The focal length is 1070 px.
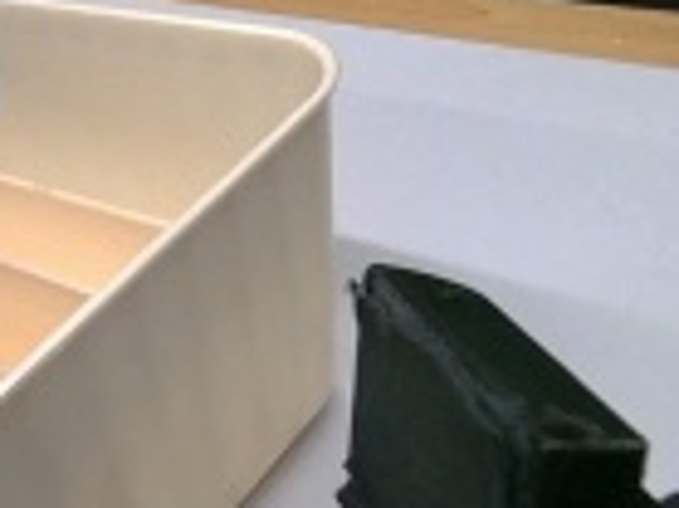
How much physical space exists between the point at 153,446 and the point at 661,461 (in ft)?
0.40

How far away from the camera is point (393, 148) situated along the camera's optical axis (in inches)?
14.62

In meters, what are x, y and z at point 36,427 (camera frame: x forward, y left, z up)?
(0.167, 0.049, -0.028)

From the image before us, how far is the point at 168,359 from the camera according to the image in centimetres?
19.6

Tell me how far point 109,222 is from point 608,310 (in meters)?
0.13

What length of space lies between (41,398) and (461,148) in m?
0.23

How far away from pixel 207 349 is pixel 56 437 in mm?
44

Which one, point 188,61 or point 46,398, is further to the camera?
point 188,61

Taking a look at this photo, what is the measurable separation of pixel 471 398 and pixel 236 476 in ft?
0.55

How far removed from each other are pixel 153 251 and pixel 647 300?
16.3cm

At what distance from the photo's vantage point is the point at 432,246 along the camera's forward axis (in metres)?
0.33

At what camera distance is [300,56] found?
239 mm

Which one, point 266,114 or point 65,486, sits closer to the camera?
point 65,486

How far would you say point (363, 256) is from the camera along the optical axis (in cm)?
32.7

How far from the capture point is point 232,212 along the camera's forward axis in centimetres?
20.0

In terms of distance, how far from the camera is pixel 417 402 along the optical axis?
8.9cm

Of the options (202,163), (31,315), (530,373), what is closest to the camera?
(530,373)

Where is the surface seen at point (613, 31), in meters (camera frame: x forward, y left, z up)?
(0.448, -0.101, 0.086)

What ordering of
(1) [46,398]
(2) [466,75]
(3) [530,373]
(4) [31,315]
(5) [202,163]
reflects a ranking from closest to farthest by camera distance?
(3) [530,373], (1) [46,398], (4) [31,315], (5) [202,163], (2) [466,75]

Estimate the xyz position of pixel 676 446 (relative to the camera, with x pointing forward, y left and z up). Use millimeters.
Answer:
(265, -74, -44)

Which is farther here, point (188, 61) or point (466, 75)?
point (466, 75)

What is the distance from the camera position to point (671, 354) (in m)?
0.29

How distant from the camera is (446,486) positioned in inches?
3.31
